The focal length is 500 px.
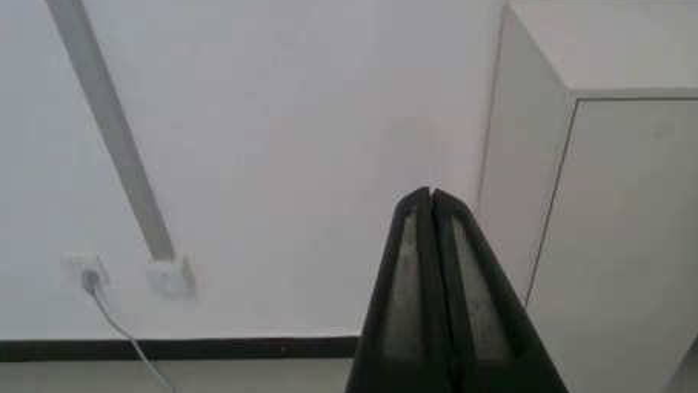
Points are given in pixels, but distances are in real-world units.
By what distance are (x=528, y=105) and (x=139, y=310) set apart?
0.819 meters

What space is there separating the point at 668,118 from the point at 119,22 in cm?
65.3

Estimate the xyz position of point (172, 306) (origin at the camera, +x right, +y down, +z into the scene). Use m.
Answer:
(-0.338, 0.213, 0.984)

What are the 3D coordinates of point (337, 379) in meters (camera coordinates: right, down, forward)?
(-0.024, 0.374, 1.004)

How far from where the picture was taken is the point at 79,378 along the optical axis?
104.9 centimetres

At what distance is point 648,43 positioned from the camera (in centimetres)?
49.7

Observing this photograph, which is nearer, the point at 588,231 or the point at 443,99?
the point at 588,231

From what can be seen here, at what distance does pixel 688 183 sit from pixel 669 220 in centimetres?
4.7

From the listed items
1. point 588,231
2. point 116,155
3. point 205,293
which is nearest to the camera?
point 588,231

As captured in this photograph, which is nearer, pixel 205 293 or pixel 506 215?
pixel 506 215

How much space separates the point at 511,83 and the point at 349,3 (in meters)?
0.231

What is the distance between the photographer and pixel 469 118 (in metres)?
0.742

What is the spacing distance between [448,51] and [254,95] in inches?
10.96

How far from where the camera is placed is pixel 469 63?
0.696m

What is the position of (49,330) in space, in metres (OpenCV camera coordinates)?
(-0.594, 0.270, 1.030)

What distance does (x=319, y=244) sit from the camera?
891 millimetres

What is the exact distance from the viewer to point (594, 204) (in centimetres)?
48.7

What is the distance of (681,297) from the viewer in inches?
22.42

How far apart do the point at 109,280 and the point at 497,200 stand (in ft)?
2.330

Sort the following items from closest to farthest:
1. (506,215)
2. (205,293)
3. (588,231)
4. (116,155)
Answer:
(588,231)
(506,215)
(116,155)
(205,293)

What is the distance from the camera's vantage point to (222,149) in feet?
2.583

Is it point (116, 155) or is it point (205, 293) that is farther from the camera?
point (205, 293)

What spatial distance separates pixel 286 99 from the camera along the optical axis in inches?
29.02
